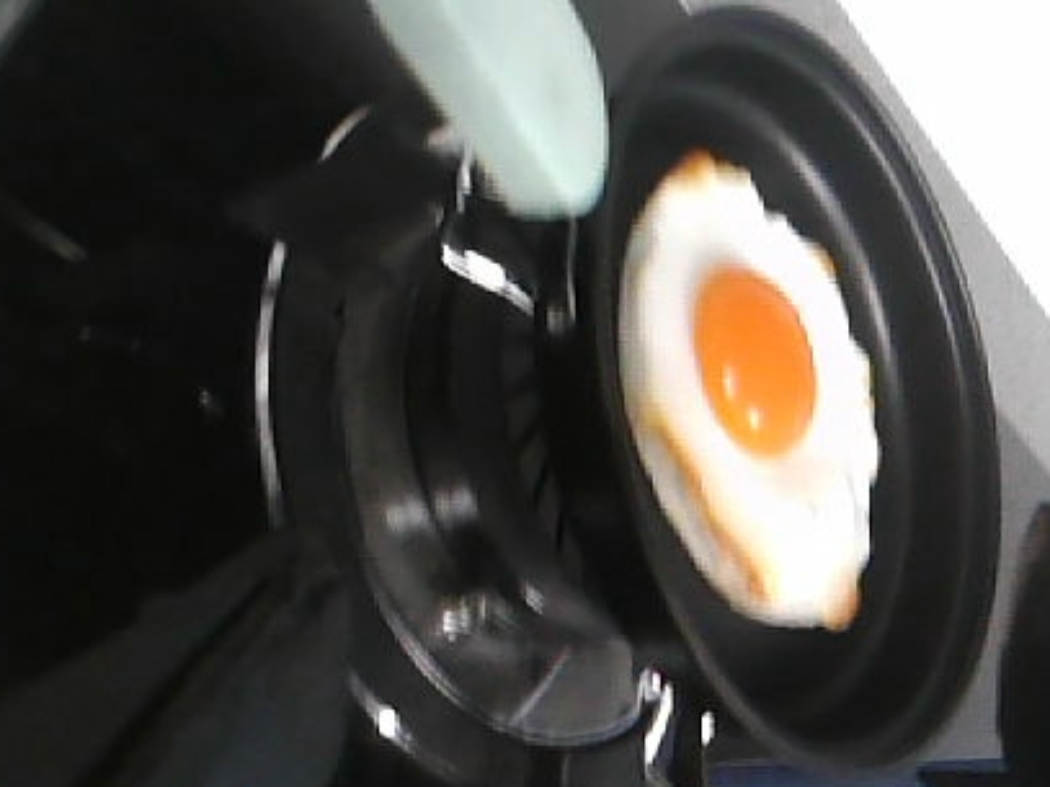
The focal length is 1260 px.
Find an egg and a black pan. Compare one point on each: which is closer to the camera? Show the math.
Egg: pixel (741, 362), depth ≈ 27.4 cm
Black pan: pixel (741, 86), depth ≈ 30.8 cm
Comparison: 27.4 < 30.8
Closer: egg
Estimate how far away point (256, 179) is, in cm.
27.4
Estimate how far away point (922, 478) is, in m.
0.347
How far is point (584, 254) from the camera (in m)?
0.222
